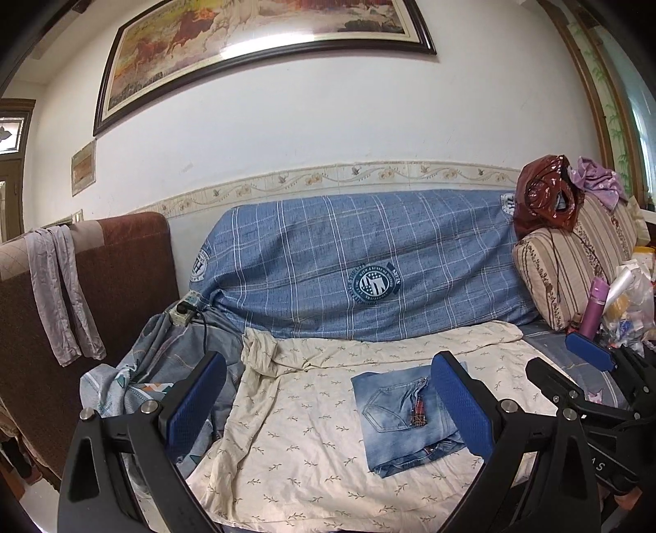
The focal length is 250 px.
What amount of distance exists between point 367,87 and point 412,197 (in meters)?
0.560

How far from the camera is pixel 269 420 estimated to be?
46.5 cm

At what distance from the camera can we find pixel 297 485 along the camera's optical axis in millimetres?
311

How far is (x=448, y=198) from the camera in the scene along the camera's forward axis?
30.02 inches

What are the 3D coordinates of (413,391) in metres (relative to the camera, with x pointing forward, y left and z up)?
(0.422, -0.162, -0.205)

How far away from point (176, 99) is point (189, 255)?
79.9 centimetres

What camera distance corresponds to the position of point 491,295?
26.93 inches

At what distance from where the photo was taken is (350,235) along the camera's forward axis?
74.7 centimetres

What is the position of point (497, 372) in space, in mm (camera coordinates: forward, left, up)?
(462, -400, -213)

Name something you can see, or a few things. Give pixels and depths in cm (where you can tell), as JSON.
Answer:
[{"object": "cream sheet", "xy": [311, 451], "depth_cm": 37.6}, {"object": "horse painting", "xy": [262, 45]}, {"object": "folded jeans", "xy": [404, 414], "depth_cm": 38.0}]

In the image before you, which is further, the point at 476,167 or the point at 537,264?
the point at 476,167

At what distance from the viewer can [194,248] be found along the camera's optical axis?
1.038 meters

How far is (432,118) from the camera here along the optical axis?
86.6cm

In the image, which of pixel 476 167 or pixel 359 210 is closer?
pixel 359 210

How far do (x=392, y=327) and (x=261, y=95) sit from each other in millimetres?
1056

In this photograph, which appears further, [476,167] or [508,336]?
[476,167]

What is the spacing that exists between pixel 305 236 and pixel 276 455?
1.941 feet

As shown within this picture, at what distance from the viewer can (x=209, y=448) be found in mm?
345
